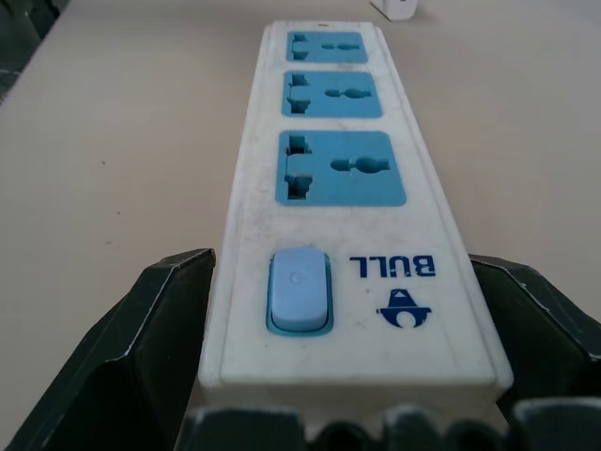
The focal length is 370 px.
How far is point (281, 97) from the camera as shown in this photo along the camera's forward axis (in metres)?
0.12

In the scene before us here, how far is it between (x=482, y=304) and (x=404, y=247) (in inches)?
0.73

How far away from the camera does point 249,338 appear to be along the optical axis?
0.215ft

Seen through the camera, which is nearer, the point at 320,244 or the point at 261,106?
the point at 320,244

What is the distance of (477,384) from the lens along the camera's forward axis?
0.06 meters

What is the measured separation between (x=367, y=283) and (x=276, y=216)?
0.03 metres

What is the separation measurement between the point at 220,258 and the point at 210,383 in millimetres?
26

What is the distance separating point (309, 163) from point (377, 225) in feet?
0.09

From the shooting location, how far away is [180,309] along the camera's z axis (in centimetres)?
7.6

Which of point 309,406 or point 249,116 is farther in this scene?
point 249,116

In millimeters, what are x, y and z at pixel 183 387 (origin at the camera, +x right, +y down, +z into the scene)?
(-23, 33, 76)

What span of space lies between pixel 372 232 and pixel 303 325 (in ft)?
0.09

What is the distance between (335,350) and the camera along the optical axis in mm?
66

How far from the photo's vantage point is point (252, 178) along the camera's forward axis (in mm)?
96

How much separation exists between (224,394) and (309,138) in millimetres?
70

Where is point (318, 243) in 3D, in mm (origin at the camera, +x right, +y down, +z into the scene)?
(5, 4, 80)

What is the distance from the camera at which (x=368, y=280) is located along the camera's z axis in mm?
75

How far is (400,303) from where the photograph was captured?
7.1 centimetres

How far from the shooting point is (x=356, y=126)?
0.11 metres

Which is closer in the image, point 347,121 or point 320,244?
point 320,244

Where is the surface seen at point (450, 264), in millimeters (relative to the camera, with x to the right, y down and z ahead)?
(32, 8, 76)
